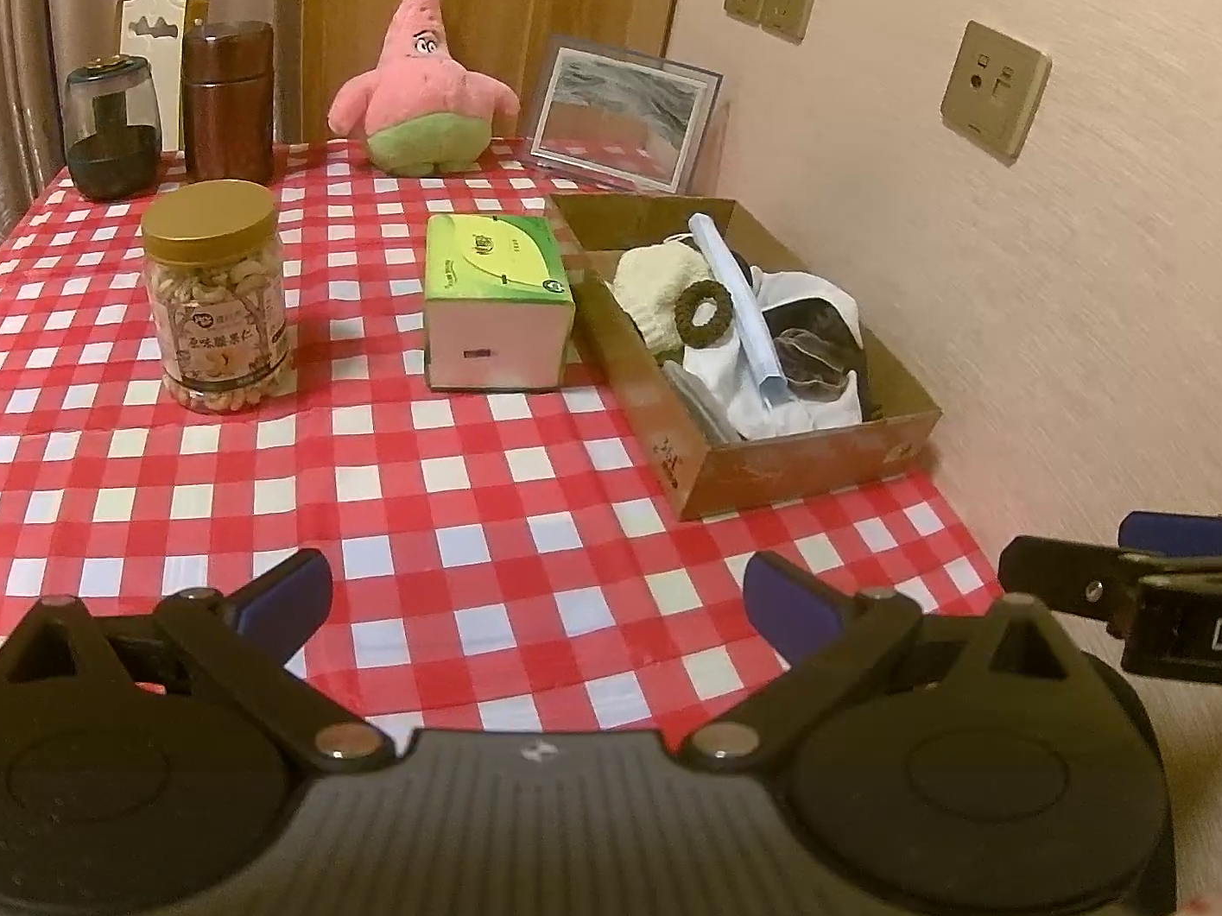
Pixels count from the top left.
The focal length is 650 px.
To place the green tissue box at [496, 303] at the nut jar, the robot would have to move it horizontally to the left in the image.
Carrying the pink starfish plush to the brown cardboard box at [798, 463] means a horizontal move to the right in the frame.
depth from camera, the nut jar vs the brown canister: closer
